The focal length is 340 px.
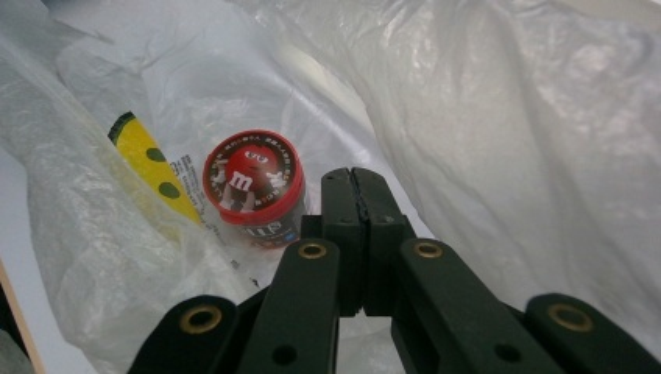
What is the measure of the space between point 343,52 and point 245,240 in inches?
8.85

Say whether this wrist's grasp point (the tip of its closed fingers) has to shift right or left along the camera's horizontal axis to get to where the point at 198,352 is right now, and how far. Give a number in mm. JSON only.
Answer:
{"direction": "left", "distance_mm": 28}

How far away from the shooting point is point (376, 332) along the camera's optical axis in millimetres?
236

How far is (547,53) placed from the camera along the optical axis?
334 mm

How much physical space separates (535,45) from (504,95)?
6.9cm

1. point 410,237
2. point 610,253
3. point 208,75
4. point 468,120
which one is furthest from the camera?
point 208,75

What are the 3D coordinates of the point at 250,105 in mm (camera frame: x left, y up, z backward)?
(80, 82, -339)

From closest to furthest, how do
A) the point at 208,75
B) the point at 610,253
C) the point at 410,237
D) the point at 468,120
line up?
the point at 410,237 < the point at 610,253 < the point at 468,120 < the point at 208,75

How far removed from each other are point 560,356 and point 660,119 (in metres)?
0.321

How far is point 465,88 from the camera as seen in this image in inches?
13.08

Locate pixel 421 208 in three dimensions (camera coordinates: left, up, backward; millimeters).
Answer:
(-75, -18, -277)

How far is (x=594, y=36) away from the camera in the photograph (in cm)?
30.2

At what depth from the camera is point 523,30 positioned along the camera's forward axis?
1.117 ft

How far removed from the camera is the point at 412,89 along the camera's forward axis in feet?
1.101

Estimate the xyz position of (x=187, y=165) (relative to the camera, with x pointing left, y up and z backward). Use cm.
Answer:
(12.8, 1.9, -30.5)

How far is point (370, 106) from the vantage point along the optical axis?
1.080 feet

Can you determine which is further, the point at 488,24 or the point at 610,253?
the point at 488,24

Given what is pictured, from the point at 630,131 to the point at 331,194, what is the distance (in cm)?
30.7

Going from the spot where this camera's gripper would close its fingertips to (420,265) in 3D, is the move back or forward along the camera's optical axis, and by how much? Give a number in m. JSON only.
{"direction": "back", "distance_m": 0.045}

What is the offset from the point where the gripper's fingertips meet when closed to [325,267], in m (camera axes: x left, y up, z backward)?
(0.010, -0.009, 0.045)

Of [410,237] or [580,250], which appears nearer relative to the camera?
[410,237]

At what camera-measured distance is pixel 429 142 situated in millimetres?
306

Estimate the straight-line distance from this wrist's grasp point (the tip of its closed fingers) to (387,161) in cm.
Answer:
19.3

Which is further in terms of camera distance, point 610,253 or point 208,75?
point 208,75

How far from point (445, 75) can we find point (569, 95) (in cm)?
11.6

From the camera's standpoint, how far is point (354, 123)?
1.049ft

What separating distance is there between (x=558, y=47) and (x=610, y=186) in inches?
5.71
